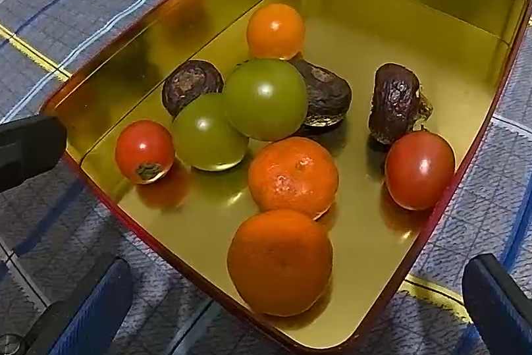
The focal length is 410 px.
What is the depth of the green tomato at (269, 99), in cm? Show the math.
Physical size ≈ 3.5 cm
Opposite edges: (224, 99), (307, 99)
Size in the image = 307 − 224 = 83 px
Distance = focal length × physical size ÷ size in the image = 410 × 3.5 ÷ 83 = 17.3 cm
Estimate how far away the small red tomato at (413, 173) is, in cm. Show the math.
Physical size ≈ 3.4 cm
Opposite edges: (396, 202), (438, 135)
Size in the image = √((438 − 396)² + (202 − 135)²) = 79 px
Distance = focal length × physical size ÷ size in the image = 410 × 3.4 ÷ 79 = 17.6 cm
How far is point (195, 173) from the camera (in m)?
0.20
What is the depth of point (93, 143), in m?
0.21
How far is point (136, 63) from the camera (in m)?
0.21
